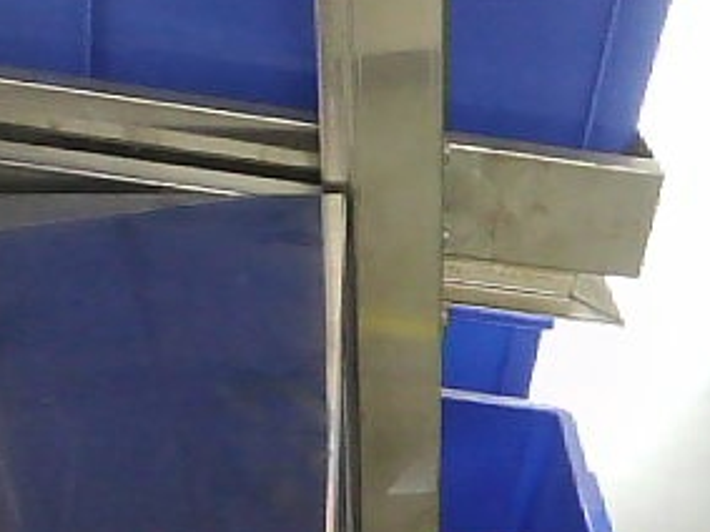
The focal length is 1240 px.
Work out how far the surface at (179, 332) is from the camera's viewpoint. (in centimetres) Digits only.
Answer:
51.0
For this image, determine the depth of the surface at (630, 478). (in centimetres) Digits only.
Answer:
180.1
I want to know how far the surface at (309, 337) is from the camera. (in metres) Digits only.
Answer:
0.505
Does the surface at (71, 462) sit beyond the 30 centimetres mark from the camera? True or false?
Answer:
true
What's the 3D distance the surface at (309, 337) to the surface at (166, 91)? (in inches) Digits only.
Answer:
10.0
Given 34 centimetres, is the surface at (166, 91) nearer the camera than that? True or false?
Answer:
false
